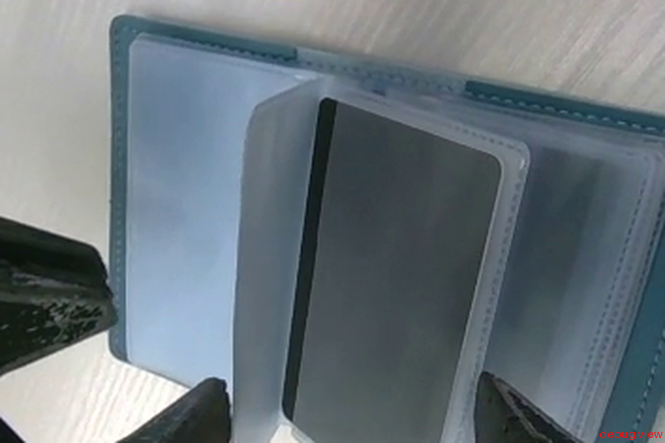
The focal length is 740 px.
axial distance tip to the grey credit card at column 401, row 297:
0.021 metres
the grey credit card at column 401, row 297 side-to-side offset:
Right 0.010 metres
